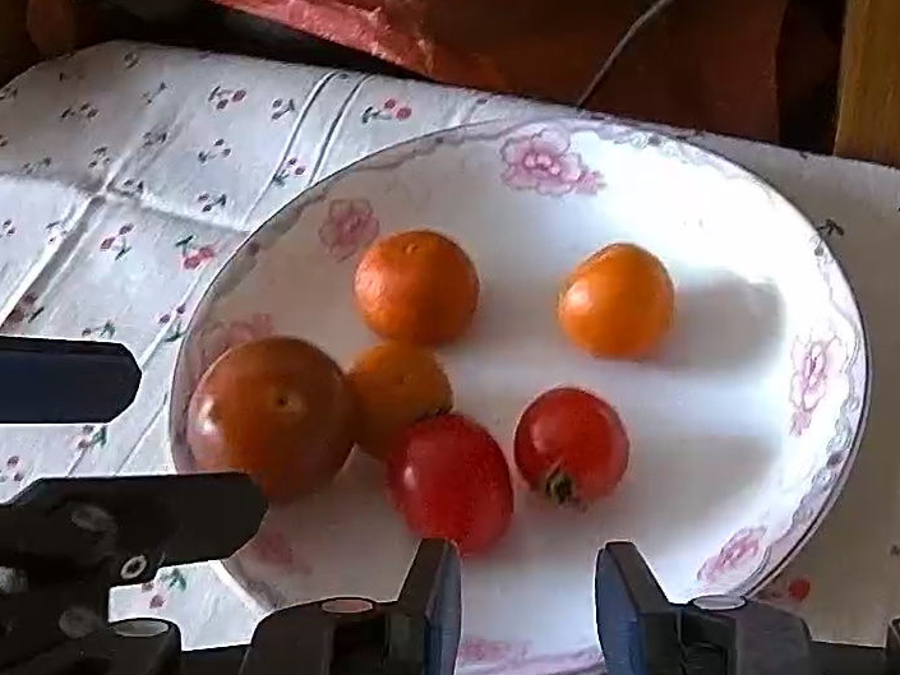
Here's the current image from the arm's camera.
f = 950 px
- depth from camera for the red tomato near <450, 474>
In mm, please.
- 222mm
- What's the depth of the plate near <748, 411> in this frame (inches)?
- 10in
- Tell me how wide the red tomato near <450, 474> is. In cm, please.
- 3cm
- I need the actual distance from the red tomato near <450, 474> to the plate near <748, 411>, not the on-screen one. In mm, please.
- 82mm
